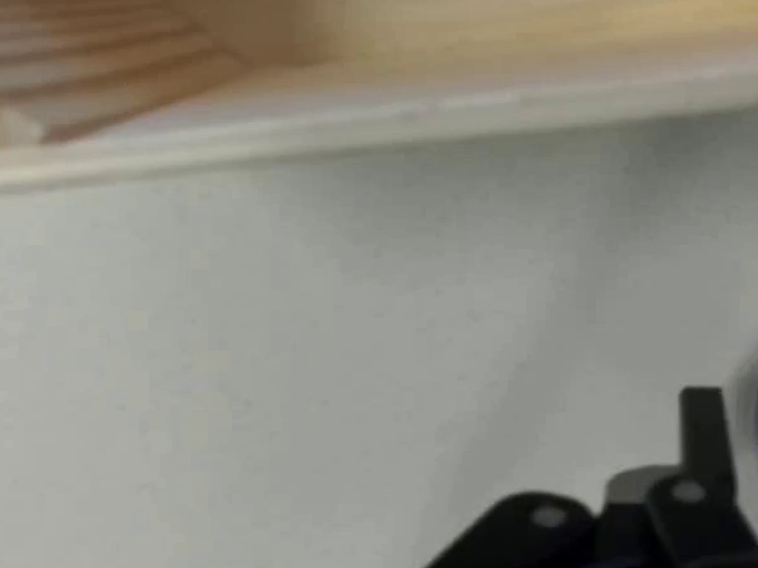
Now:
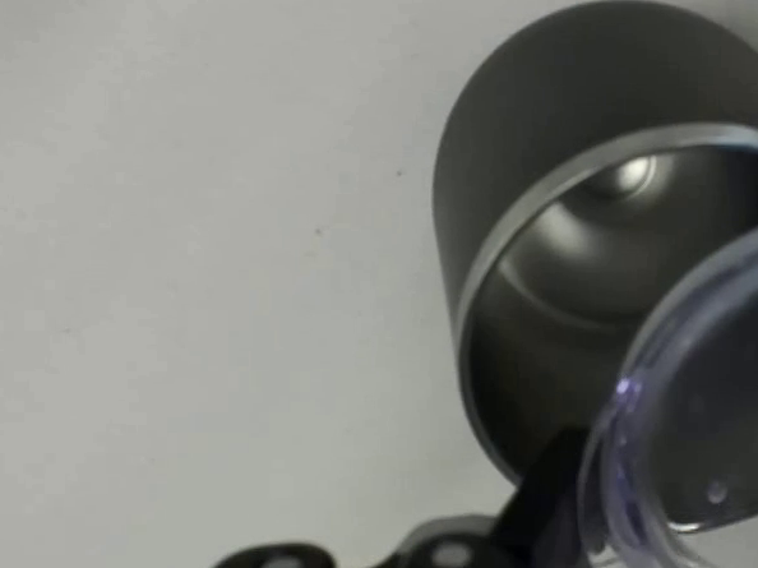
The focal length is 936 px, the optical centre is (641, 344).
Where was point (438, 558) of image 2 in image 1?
on the gripper
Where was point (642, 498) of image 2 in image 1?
moved
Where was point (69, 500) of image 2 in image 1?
out of view
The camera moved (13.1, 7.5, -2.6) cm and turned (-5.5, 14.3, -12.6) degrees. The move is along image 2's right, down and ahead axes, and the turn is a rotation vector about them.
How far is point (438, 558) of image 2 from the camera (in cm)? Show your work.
Match in image 1: it moves with the camera, so can't triangulate
Estimated depth ~ 11.6 cm
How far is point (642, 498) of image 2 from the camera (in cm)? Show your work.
Match in image 1: it moved, so can't triangulate
Estimated depth ~ 16.2 cm
